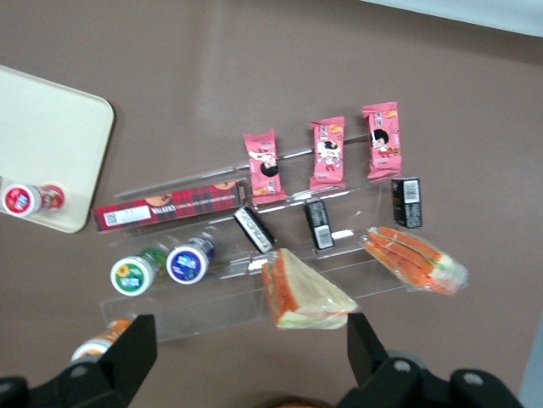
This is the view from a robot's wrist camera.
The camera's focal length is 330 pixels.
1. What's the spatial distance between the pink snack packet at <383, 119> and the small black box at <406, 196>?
14.6 cm
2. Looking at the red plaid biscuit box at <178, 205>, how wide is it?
4.3 cm
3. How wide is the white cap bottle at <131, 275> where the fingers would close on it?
5.3 cm
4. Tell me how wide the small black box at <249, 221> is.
3.1 cm
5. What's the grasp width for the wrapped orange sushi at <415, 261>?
5.4 cm
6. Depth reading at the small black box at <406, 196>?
47.3 cm
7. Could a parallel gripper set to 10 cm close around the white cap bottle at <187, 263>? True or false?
true
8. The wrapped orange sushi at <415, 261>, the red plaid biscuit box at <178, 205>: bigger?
the red plaid biscuit box
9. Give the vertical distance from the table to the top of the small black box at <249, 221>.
14.4 cm
